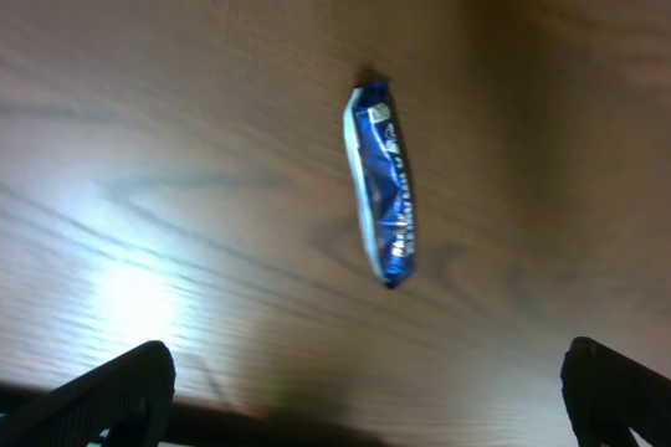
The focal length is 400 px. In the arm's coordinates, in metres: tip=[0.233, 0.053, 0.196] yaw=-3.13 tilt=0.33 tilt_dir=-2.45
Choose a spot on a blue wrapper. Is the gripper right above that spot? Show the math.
Blue wrapper: at (377, 159)
Going straight down, the gripper lands at: (290, 208)
Gap right in the image: about 0.056 m
Gap up in the image: about 0.036 m
Image right, in the arm's axes = (cos(yaw), sin(yaw)) = (cos(-3.13), sin(-3.13)) = (-1.000, -0.012)
Image up, in the arm's axes = (-sin(yaw), cos(yaw)) = (0.012, -1.000)
Move = gap right * image right + gap up * image up = 0.056 * (-1.000, -0.012) + 0.036 * (0.012, -1.000) = (-0.056, -0.037) m
New position = tip + move = (0.233, 0.053) + (-0.056, -0.037) = (0.177, 0.016) m
Length of the move = sqrt((-0.056)^2 + (-0.037)^2) = 0.067 m
Lined up (within 0.02 m)? 0.067 >= 0.02, so no
